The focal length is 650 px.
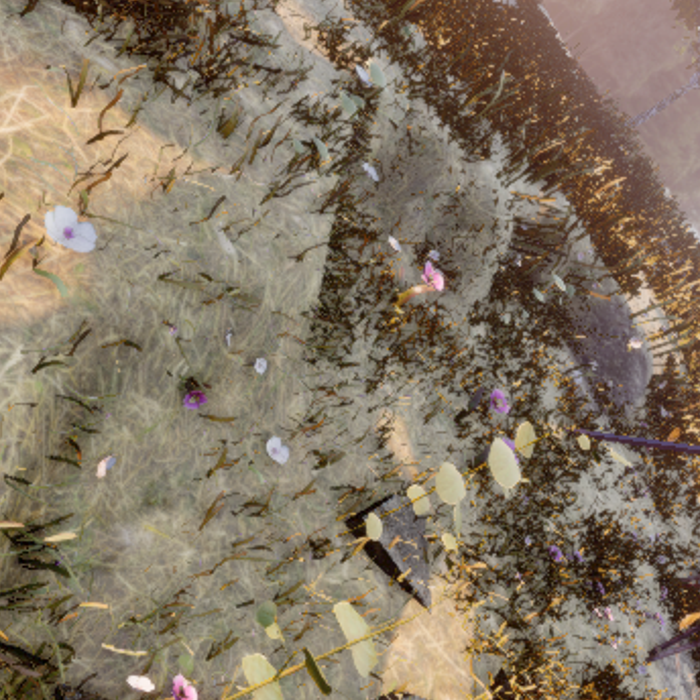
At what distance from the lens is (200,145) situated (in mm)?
5083

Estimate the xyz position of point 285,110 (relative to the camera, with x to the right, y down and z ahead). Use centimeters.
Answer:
(-60, -229, 647)

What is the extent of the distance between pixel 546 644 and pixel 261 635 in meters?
4.25

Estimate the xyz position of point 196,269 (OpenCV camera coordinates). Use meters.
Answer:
(-1.01, -0.52, 4.41)

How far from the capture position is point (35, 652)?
3552 millimetres

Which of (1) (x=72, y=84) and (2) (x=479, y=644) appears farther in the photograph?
(2) (x=479, y=644)

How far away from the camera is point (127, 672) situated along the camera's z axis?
12.4 ft

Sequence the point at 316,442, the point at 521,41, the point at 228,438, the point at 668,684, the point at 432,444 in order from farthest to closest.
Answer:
the point at 521,41
the point at 668,684
the point at 432,444
the point at 316,442
the point at 228,438

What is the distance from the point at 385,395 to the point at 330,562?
2362mm

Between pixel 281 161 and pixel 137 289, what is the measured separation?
7.81ft

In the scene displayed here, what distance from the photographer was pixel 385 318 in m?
7.58

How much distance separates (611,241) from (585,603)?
9.30 metres

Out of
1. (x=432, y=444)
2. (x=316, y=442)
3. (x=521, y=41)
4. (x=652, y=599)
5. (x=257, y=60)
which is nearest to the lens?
(x=316, y=442)

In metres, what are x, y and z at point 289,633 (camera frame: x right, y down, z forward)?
(-0.43, 2.09, 4.69)

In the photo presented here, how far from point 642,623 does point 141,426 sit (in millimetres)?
8273

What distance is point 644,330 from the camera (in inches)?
605

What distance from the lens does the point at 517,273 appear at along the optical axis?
12594mm

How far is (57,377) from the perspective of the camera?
3.42 meters

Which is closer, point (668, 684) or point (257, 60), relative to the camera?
point (257, 60)

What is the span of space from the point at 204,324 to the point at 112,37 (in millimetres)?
2223

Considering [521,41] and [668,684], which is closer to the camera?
[668,684]

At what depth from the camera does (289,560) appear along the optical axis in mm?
4948

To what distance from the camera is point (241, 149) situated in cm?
550
